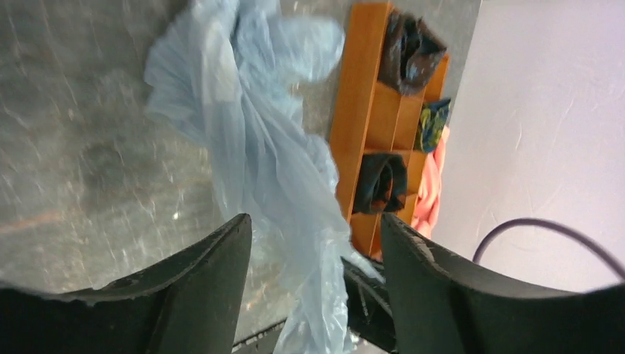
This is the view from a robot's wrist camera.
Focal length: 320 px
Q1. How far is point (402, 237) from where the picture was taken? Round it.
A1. 0.11 m

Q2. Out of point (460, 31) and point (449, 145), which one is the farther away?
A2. Point (449, 145)

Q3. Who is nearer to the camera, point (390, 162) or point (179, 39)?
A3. Point (179, 39)

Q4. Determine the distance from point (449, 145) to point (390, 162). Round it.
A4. 0.51 m

